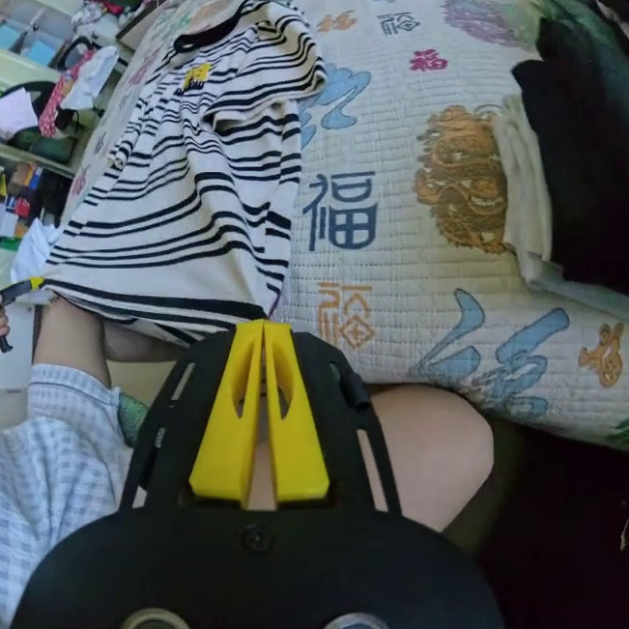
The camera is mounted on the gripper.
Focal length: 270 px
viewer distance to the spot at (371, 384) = 233 mm
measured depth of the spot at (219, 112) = 274 mm
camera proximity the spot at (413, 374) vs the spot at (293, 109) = the spot at (413, 374)
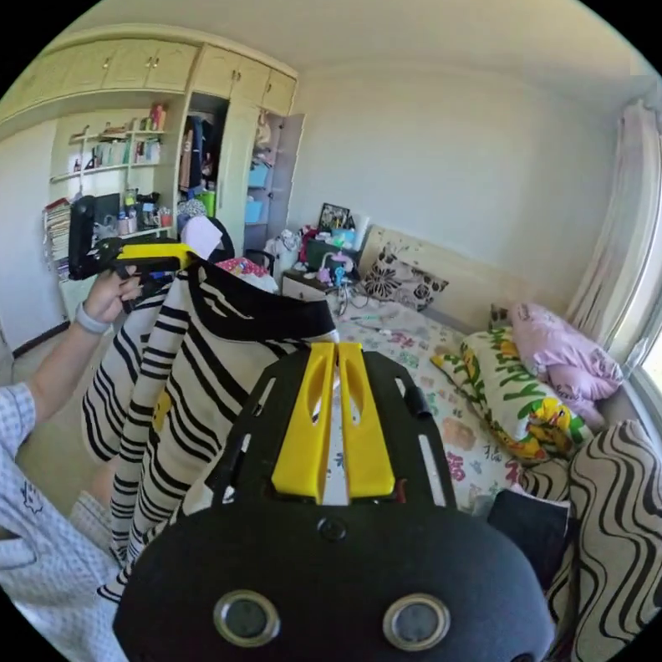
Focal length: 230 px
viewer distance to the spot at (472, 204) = 1420 mm
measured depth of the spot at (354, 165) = 1763 mm
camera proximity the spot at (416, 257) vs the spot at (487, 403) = the spot at (487, 403)
